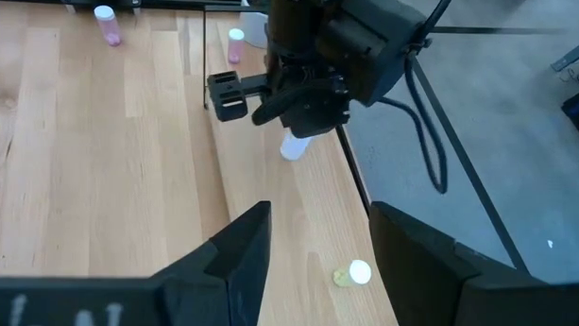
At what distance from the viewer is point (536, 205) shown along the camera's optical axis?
71.90 inches

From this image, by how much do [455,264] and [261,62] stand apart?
58.6 centimetres

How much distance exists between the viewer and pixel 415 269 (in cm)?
7.4

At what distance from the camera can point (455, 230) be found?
159.4 centimetres

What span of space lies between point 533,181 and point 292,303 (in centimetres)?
217.2

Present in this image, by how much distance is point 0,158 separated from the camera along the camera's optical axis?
0.408 m

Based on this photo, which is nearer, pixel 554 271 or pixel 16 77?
pixel 16 77

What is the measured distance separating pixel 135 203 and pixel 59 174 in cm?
11.1

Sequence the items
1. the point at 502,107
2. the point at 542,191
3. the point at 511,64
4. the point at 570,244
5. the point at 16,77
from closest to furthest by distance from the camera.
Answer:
the point at 16,77 → the point at 570,244 → the point at 542,191 → the point at 502,107 → the point at 511,64

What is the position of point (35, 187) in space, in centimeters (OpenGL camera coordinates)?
(-34.2, -3.3, -40.3)

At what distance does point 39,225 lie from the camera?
38.5cm

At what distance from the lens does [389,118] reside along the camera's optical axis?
1820 millimetres

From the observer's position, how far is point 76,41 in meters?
0.517

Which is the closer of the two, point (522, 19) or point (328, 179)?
point (328, 179)

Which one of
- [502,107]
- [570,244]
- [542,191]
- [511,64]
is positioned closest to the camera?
[570,244]

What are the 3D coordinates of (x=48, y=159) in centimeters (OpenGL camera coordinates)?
(-34.0, 0.5, -42.2)

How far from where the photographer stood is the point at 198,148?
48.5cm

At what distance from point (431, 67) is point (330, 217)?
2088mm

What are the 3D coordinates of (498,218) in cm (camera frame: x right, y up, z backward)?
(117.5, -31.4, -170.4)

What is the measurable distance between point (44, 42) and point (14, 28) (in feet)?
0.169

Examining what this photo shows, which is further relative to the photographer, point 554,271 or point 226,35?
point 554,271

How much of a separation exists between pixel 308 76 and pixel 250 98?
0.694 ft

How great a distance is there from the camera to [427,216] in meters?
1.585
